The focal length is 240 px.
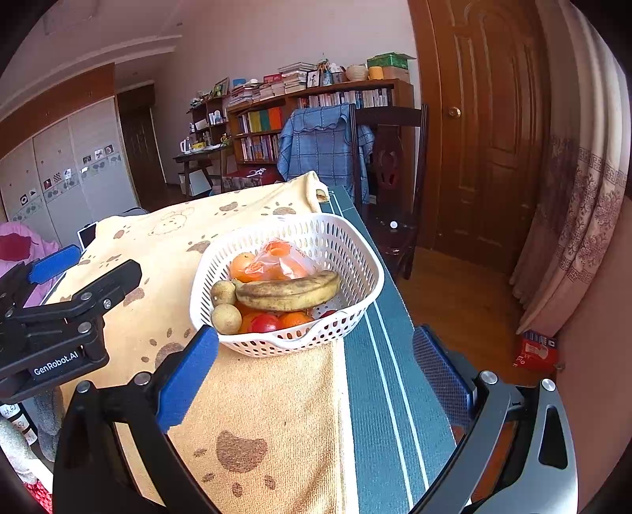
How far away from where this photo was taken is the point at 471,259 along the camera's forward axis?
134.8 cm

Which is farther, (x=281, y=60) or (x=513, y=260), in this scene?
(x=281, y=60)

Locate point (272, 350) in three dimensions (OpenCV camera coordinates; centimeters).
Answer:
(-3.2, 7.1, 17.9)

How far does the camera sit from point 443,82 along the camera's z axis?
937 millimetres

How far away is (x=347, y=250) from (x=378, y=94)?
4.164 feet

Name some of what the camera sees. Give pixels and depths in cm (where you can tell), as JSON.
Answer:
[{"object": "red tomato", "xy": [265, 324], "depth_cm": 18.5}, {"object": "teal striped table", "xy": [387, 375], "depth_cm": 19.2}, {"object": "spotted banana", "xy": [288, 292], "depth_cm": 19.9}, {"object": "white perforated basket", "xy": [316, 219], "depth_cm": 28.7}, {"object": "red packet", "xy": [537, 352]}]

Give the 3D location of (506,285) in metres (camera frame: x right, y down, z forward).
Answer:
(1.171, 0.160, 1.124)

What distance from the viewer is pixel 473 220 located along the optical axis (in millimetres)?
1238

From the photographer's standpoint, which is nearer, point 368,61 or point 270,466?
point 270,466

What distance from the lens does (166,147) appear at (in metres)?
3.892

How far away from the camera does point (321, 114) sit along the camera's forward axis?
1.168 m

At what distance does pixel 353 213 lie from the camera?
1.505 ft

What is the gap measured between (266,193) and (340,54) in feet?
4.401

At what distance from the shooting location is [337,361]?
20.5 centimetres

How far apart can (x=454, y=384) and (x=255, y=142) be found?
7.276 feet

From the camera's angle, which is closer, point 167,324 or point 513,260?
point 167,324

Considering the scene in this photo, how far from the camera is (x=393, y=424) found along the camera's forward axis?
0.502ft

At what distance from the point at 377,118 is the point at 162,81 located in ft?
15.022
